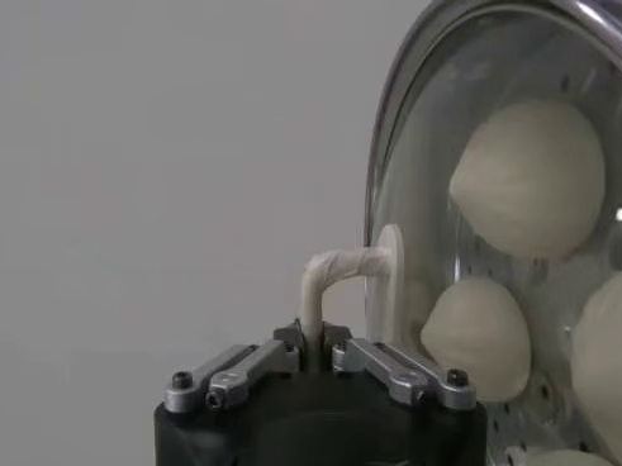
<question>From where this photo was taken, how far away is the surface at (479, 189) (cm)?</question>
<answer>23.4 centimeters</answer>
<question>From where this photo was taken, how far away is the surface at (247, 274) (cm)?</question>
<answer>51.3 centimeters</answer>
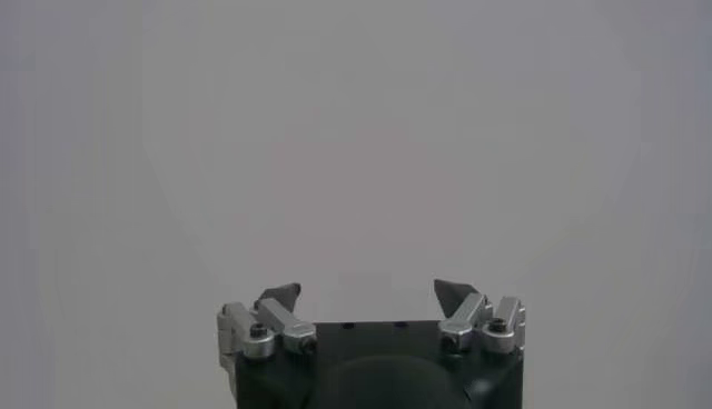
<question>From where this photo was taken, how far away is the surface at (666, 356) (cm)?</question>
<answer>45.7 centimeters</answer>
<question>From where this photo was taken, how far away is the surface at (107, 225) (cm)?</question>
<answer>49.5 centimeters</answer>
